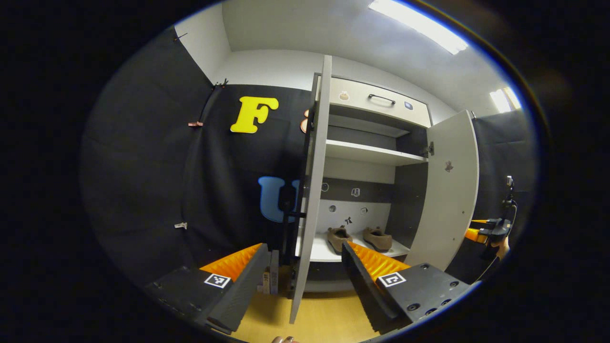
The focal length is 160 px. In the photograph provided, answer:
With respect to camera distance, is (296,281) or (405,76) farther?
(405,76)

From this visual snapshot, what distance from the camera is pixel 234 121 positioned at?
0.877 metres

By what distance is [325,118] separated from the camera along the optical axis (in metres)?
0.214

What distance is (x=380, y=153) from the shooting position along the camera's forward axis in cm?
52.4

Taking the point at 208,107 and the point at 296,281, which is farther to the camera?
the point at 208,107

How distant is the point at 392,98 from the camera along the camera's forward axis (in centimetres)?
49.0

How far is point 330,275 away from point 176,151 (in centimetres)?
108.2

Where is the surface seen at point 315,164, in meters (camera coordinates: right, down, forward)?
(0.015, -0.017, 0.209)

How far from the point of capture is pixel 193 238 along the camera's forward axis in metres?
0.736

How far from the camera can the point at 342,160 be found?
2.458ft

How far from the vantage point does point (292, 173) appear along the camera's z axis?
95.0cm

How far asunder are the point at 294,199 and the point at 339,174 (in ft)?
1.171

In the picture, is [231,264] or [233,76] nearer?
[231,264]

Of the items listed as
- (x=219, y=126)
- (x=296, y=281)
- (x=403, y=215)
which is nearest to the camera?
(x=296, y=281)

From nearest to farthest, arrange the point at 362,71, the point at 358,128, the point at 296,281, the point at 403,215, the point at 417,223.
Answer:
the point at 296,281 → the point at 417,223 → the point at 403,215 → the point at 358,128 → the point at 362,71

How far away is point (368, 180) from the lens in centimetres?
75.0

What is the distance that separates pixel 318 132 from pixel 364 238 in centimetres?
65.2

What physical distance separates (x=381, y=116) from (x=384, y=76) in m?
1.831

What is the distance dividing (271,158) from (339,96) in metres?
0.593

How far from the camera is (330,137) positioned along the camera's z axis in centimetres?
74.7

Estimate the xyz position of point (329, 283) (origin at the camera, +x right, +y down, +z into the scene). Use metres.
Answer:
(0.109, 0.539, 0.497)

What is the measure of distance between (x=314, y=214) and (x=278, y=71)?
1374 millimetres

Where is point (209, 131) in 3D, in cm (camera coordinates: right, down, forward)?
(-61.8, -31.9, 82.1)
